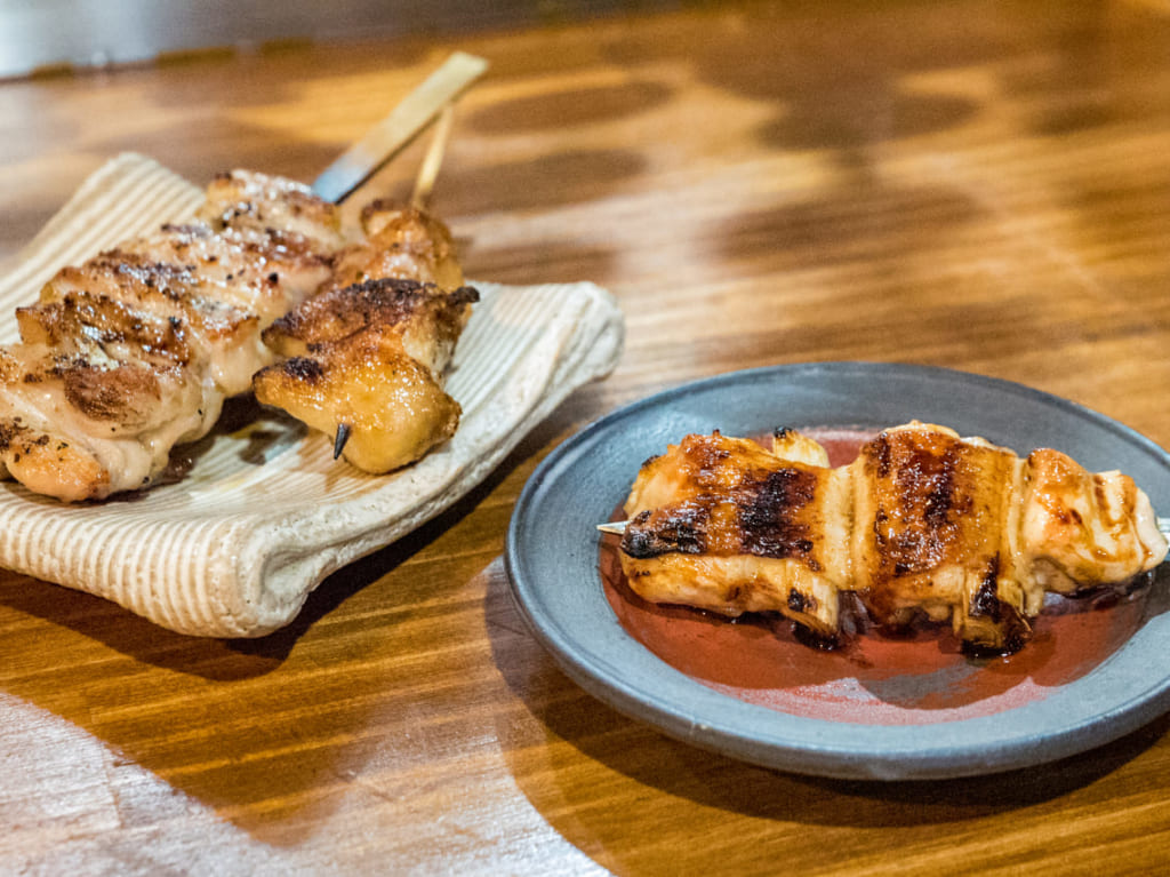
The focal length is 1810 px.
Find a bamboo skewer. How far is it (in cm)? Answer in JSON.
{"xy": [393, 143], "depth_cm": 53.7}
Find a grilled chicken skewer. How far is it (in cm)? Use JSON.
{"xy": [377, 344], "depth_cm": 40.4}
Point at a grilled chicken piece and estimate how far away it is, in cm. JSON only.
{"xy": [738, 533], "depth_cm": 34.4}
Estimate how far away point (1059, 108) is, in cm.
66.8
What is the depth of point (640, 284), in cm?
53.9
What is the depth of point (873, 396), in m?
0.41
